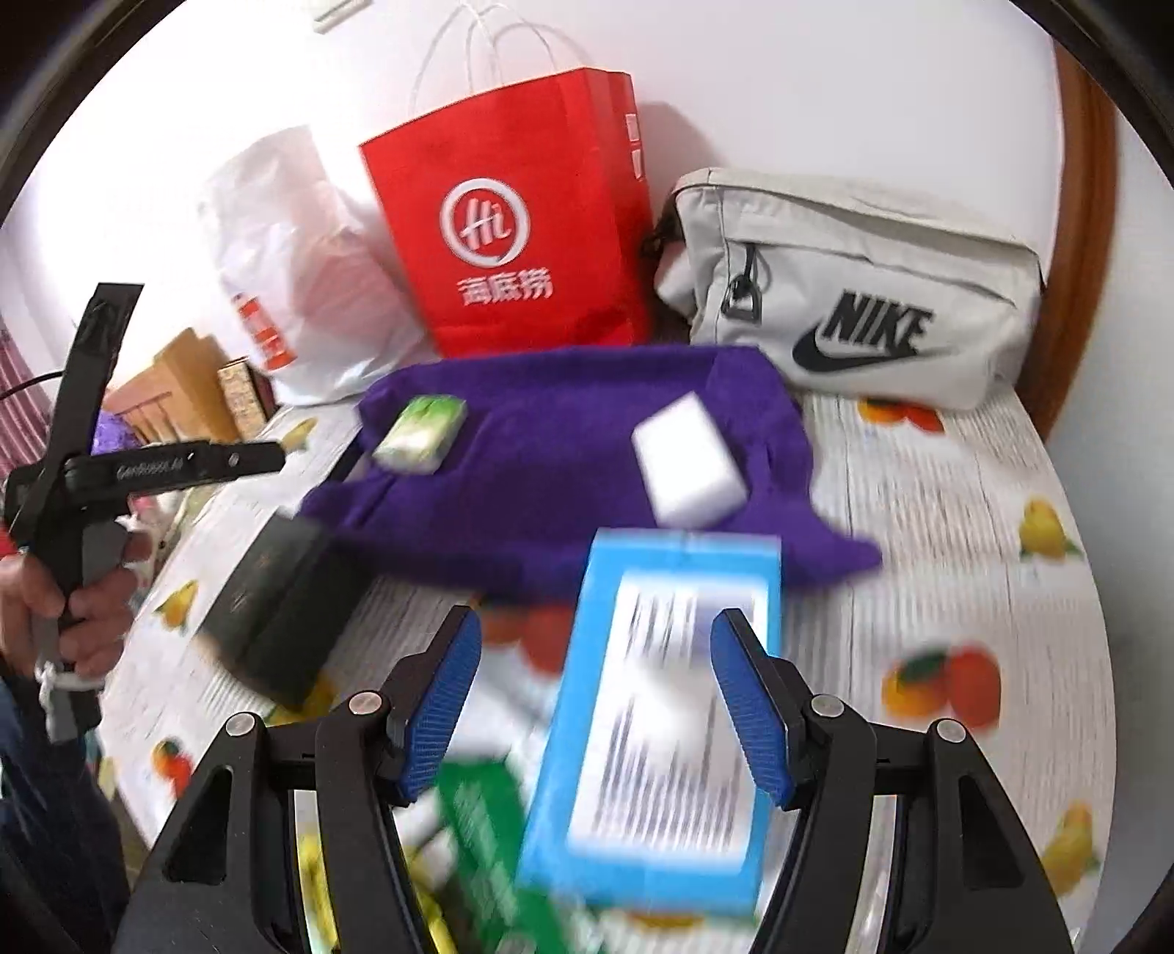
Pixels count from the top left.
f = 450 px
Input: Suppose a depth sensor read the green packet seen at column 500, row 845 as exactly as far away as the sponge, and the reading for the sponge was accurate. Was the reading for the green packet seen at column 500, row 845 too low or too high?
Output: too high
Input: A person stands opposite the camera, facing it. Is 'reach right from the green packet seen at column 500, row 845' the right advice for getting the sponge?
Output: no
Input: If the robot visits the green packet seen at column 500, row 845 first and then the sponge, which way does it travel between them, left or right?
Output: right
